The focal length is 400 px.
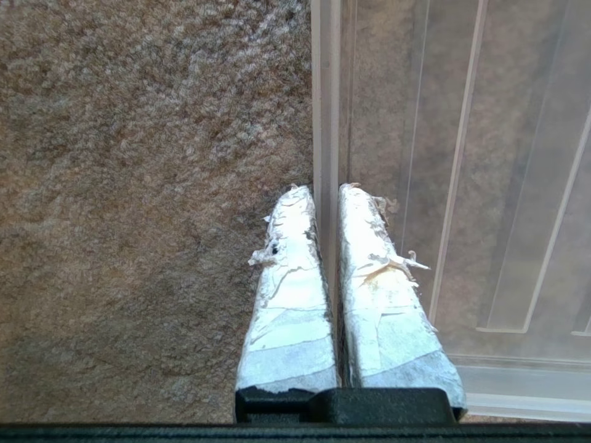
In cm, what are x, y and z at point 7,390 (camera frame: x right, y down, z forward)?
(-13.8, 8.1, 18.7)

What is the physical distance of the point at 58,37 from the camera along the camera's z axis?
0.365ft

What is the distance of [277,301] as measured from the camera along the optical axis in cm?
8.4

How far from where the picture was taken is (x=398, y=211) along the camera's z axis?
0.13 m

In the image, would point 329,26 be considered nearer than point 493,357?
Yes

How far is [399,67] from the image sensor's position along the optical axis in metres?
0.11

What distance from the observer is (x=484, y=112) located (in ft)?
0.38

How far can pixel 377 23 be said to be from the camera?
0.11 m

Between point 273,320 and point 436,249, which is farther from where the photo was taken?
point 436,249

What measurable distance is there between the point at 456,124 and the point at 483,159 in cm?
1.4

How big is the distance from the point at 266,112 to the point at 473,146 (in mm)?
64

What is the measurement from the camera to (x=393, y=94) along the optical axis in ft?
0.39

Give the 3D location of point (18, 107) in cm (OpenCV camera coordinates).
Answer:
(-8.6, -3.5, 12.1)

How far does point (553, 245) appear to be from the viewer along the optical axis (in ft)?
0.43

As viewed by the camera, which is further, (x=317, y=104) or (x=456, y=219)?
(x=456, y=219)

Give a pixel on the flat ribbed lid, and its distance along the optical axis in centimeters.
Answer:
(511,184), 12.5 centimeters

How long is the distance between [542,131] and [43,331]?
0.655ft

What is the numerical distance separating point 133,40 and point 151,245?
0.222ft
